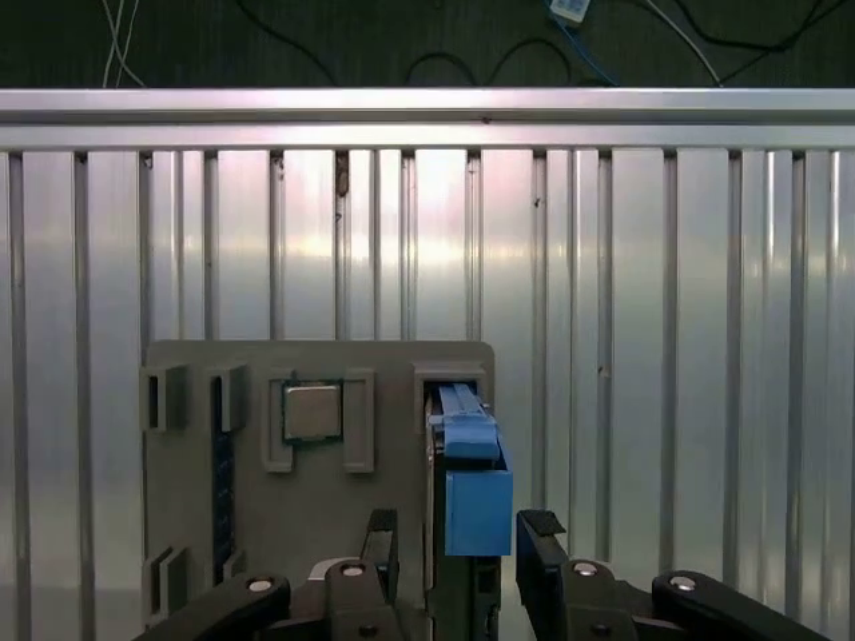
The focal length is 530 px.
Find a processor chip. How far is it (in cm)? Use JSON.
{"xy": [311, 413], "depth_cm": 30.5}
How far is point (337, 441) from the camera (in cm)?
31.4
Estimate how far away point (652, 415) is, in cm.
32.2
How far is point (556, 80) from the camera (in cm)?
114.6
